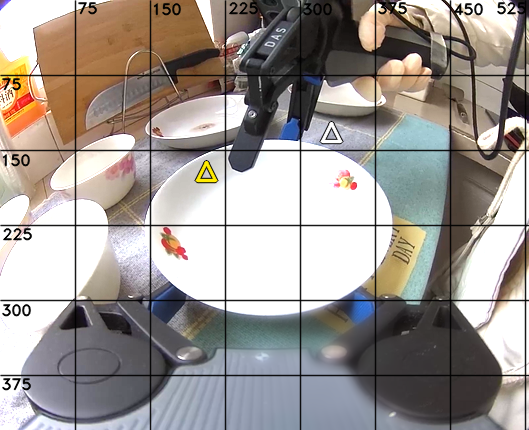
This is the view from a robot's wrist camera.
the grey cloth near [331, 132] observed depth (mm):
318
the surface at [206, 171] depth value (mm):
204
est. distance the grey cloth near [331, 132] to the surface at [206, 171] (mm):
201
